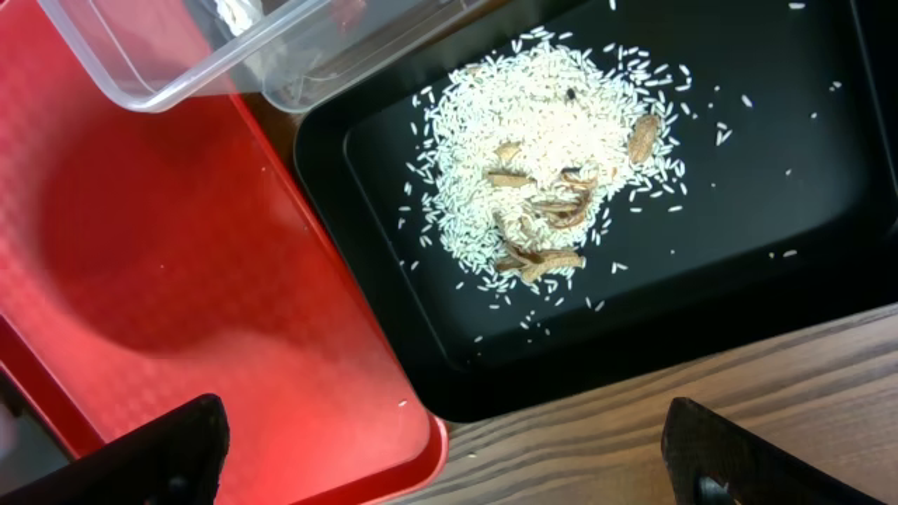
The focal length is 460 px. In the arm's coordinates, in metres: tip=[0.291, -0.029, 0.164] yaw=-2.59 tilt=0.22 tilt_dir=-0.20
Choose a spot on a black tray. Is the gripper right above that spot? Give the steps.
Black tray: pixel (706, 299)
Where the gripper would land: (493, 231)
Offset right in the image ≈ 0.117 m
Offset up in the image ≈ -0.032 m
Image right, in the arm's axes = (cos(yaw), sin(yaw)) = (cos(-2.59), sin(-2.59)) = (-0.852, -0.524)
Image up, in the arm's axes = (-sin(yaw), cos(yaw)) = (0.524, -0.852)
Move = offset right * image right + offset up * image up = 0.117 * (-0.852, -0.524) + (-0.032) * (0.524, -0.852) = (-0.116, -0.034) m
New position = tip + move = (0.291, -0.029) + (-0.116, -0.034) = (0.175, -0.063) m
Distance to move = sqrt((-0.116)^2 + (-0.034)^2) = 0.121 m
Lined up (within 0.02 m)? 0.121 >= 0.02, so no
